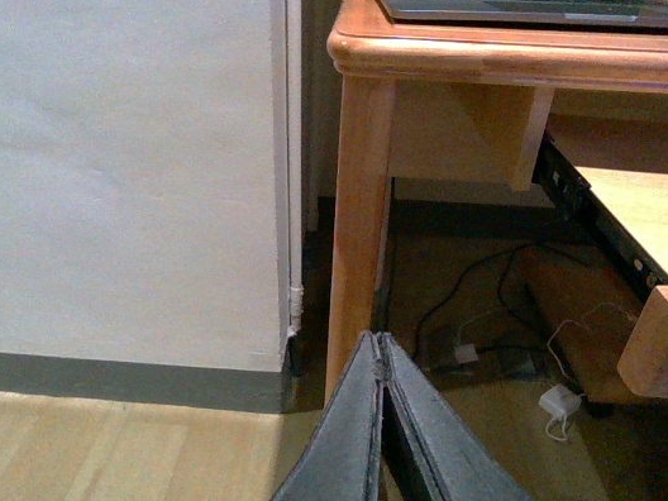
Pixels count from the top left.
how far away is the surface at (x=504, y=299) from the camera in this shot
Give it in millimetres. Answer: 1316 mm
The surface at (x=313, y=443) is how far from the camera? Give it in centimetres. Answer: 6.9 cm
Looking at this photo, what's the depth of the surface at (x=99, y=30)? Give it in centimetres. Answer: 61.8 cm
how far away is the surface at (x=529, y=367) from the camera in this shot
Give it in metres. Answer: 1.095 m
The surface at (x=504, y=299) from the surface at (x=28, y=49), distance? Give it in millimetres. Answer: 1143 mm
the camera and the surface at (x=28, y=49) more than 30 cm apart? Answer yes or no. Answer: yes
